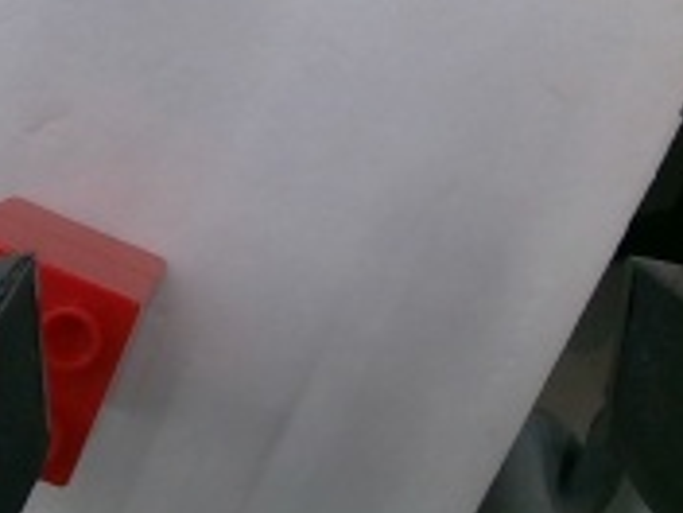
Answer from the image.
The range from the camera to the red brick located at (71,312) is 10.9 cm.
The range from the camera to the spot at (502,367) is 16.2 cm.
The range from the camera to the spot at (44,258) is 11.8 cm.
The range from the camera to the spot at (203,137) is 15.0 cm.
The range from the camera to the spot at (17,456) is 8.5 cm.
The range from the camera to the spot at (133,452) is 15.7 cm.
